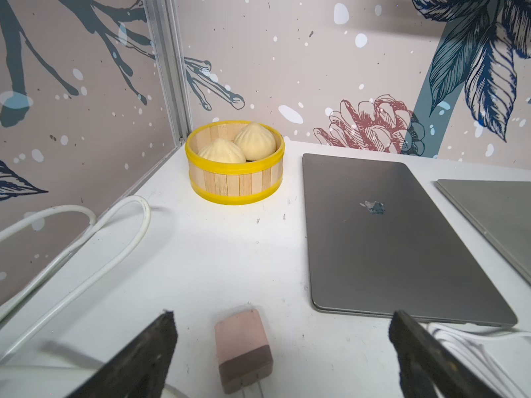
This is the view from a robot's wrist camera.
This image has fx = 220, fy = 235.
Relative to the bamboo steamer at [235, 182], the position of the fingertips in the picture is lower.
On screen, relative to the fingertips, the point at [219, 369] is lower.
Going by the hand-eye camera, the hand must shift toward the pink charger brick down.
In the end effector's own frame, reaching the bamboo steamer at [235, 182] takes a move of 6 cm to the left, 4 cm down and 23 cm forward.
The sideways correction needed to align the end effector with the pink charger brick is 3 cm to the left.
